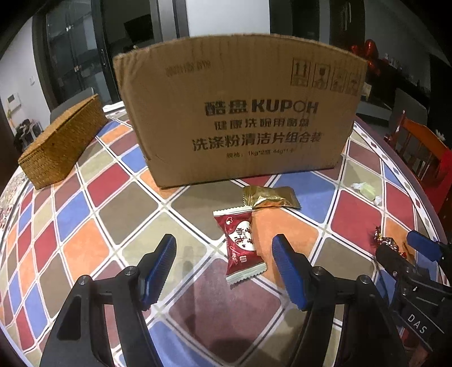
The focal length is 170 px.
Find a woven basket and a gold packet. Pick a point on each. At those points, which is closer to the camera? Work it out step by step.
Woven basket: pixel (87, 117), depth: about 29.1 cm
Gold packet: pixel (256, 196), depth: about 16.8 cm
Comparison: 16.8 < 29.1
Closer to the camera: gold packet
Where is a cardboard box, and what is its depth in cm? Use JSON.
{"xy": [215, 107], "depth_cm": 12.6}
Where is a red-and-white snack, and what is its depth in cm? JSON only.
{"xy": [245, 264], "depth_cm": 12.3}
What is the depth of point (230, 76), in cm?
10.6
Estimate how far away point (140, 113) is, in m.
0.119
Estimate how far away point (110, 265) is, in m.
0.134
